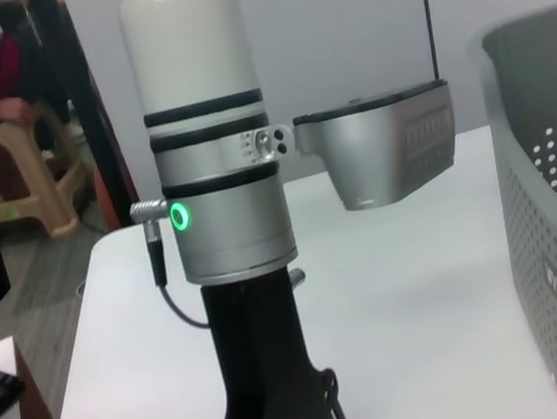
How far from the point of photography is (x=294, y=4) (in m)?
0.829

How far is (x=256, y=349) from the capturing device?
35.2 centimetres

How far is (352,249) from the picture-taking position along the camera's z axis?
25.82 inches

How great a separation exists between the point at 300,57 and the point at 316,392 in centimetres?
55.2

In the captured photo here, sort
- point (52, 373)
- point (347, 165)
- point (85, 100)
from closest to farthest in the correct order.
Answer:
1. point (347, 165)
2. point (85, 100)
3. point (52, 373)

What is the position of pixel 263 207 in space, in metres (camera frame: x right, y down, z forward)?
(-0.007, -0.001, 0.347)

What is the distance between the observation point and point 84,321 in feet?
2.187

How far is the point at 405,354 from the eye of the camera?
20.65 inches

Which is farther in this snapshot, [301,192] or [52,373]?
[52,373]

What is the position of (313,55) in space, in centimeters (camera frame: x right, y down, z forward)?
(4.1, -18.0, 85.9)

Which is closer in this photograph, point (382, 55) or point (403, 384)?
point (403, 384)

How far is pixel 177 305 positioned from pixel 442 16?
45.2 centimetres

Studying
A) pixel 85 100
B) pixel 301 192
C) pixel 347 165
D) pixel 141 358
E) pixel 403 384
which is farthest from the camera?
pixel 85 100

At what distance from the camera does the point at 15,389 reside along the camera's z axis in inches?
36.48

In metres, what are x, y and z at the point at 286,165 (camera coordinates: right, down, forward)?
(0.011, -0.055, 0.917)

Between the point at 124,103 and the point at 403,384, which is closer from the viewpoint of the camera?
the point at 403,384

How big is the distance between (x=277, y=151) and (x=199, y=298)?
1.074 feet

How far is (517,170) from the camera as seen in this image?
1.299 feet

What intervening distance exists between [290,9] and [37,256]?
6.451 ft

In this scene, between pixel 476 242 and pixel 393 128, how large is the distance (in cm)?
32.0

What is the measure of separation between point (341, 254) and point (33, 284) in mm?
1943

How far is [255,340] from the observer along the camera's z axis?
351mm

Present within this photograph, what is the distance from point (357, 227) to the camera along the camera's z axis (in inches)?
27.01
